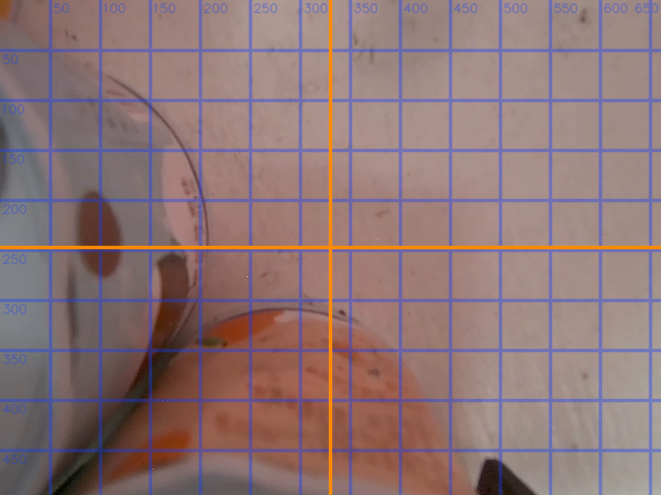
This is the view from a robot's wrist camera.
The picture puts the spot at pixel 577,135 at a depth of 10.5 cm.
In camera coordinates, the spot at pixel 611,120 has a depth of 10.5 cm.
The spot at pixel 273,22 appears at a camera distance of 9.8 cm.
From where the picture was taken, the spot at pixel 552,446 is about 11.4 cm away.
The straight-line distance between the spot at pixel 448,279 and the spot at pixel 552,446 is 4.6 cm.
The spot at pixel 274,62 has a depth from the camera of 9.9 cm.
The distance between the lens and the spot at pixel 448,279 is 10.8 cm.
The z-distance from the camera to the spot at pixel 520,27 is 10.1 cm.
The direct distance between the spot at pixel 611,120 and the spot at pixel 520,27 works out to 2.8 cm.
